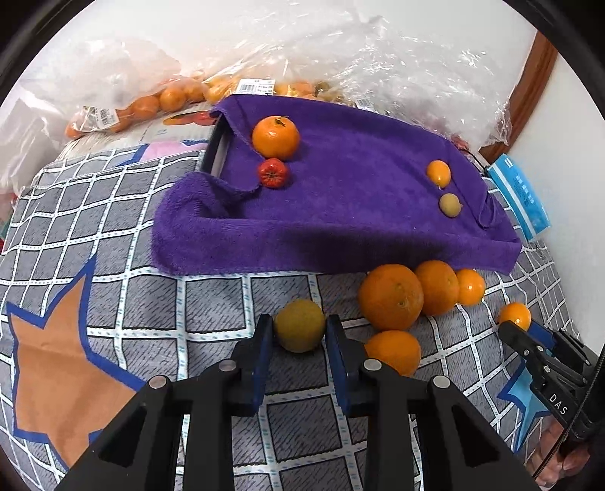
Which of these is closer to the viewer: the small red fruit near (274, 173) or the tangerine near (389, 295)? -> the tangerine
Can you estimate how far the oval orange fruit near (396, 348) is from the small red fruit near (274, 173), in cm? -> 14.4 centimeters
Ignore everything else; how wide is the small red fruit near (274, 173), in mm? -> 23 millimeters
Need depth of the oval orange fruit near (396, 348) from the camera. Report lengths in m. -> 0.108 meters
